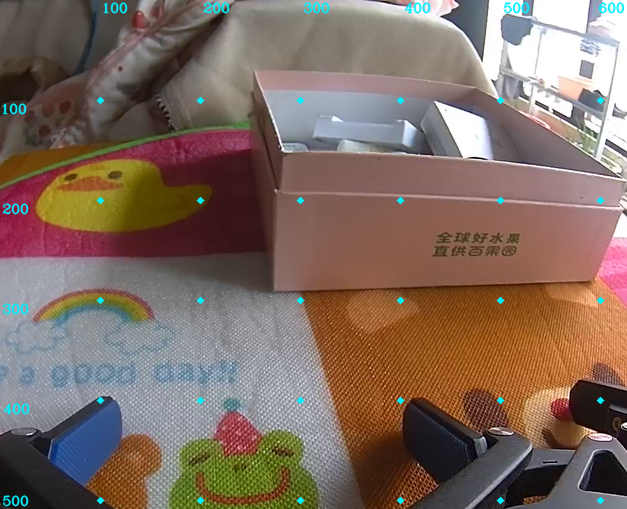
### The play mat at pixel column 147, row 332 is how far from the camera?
The depth is 18.1 cm.

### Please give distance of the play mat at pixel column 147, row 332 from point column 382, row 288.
Approximately 11.2 cm.

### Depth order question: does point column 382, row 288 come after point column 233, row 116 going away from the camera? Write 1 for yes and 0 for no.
0

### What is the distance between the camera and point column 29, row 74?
Close to 70.5 cm.

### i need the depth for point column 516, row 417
Maybe 16.0 cm.

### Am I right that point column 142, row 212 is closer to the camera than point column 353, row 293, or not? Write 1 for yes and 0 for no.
0

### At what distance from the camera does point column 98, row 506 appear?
Estimated at 6.2 cm.

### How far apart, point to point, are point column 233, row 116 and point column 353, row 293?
roughly 27.9 cm

